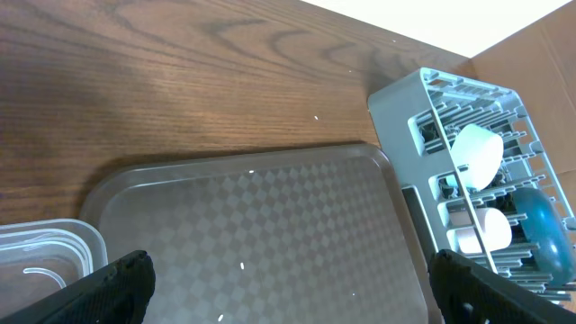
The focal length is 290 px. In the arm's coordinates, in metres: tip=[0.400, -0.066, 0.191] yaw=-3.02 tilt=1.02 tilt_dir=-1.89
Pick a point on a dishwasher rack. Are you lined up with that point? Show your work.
Dishwasher rack: pixel (430, 112)
Spot straight below the gripper: (154, 280)
Error right in the image ≈ 0.327 m
Error up in the image ≈ 0.242 m
Image right, in the arm's axes = (cos(yaw), sin(yaw)) = (cos(-3.02), sin(-3.02)) = (-0.993, -0.121)
Image up, in the arm's axes = (-sin(yaw), cos(yaw)) = (0.121, -0.993)
Move = error right * image right + error up * image up = 0.327 * (-0.993, -0.121) + 0.242 * (0.121, -0.993) = (-0.295, -0.280) m
New position = tip + move = (0.400, -0.066) + (-0.295, -0.280) = (0.105, -0.346) m
Distance to move = sqrt((-0.295)^2 + (-0.280)^2) = 0.407 m
Lined up (within 0.02 m)? 0.407 >= 0.02, so no
